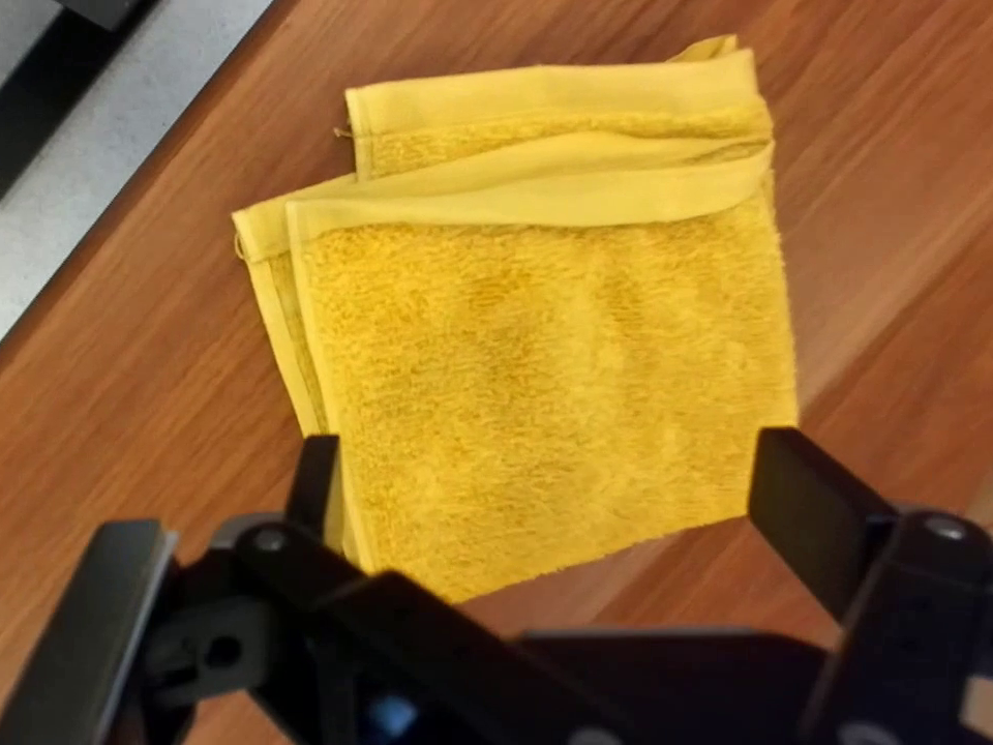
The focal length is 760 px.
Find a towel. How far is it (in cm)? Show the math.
Pixel: (564, 331)
Edges: (284, 382), (779, 235)
Span in pixels = √((779 − 284)² + (382 − 235)²) = 516 px
Physical span ≈ 18.4 cm
Depth = focal length × physical span / span in pixels = 760 × 18.4 / 516 = 27.1 cm
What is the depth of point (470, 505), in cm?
28.9
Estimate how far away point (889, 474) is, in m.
0.322
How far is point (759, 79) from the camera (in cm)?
26.6
